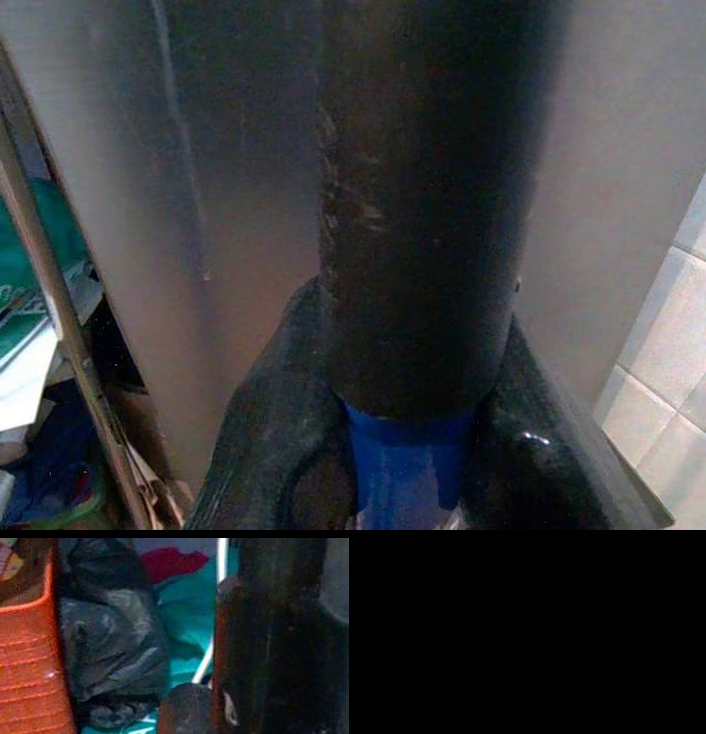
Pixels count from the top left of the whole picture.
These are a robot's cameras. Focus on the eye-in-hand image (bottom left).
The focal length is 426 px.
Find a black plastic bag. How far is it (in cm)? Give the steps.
Pixel: (113, 642)
Edges: (61, 629), (160, 618)
Apparent span = √((160 - 61)² + (629 - 618)²) = 100 px
Physical span ≈ 10.2 cm
Distance = focal length · physical span / apparent span = 426 · 10.2 / 100 = 43.5 cm
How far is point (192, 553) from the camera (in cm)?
74.7
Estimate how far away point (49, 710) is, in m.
0.41
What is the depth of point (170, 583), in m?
0.60
